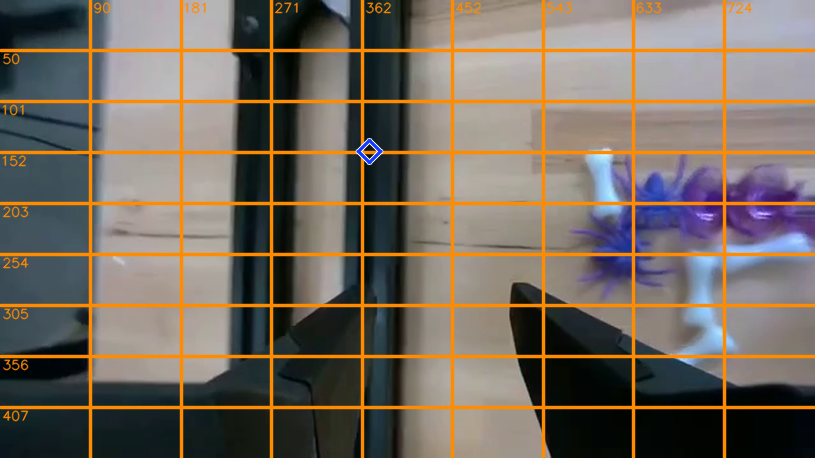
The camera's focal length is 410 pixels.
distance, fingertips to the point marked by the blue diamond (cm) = 8.1
